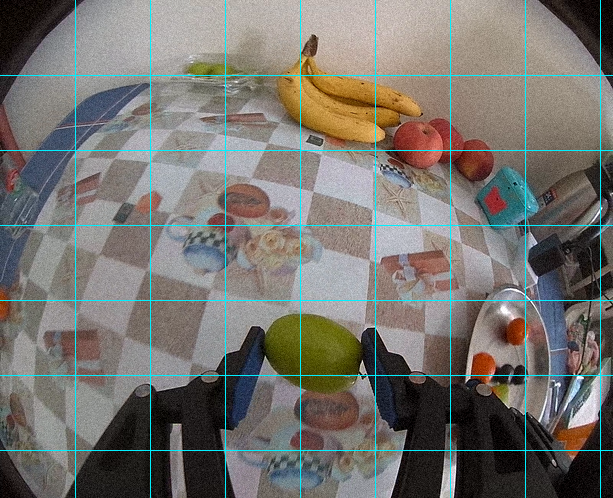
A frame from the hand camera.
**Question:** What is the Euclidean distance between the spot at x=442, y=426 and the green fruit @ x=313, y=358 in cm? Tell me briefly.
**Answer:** approx 6 cm

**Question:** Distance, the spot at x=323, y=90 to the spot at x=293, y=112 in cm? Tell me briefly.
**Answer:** About 7 cm.

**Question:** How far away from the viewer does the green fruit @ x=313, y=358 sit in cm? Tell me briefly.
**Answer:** About 9 cm from the camera.

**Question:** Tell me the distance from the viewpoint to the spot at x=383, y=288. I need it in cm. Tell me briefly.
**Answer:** Somewhere near 21 cm.

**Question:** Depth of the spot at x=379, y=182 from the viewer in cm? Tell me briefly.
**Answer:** It's about 26 cm away.

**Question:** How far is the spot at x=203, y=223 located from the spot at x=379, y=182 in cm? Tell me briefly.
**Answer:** Straight line: 20 cm.

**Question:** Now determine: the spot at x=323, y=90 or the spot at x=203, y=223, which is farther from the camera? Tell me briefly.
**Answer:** The spot at x=323, y=90 is further.

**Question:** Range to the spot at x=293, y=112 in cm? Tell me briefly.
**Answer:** About 26 cm.

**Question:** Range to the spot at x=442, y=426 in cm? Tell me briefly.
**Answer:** That's 5 cm.

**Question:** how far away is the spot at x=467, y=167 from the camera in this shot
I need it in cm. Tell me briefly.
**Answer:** 32 cm.

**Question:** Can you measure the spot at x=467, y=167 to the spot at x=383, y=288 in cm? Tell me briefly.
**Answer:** Just about 30 cm.

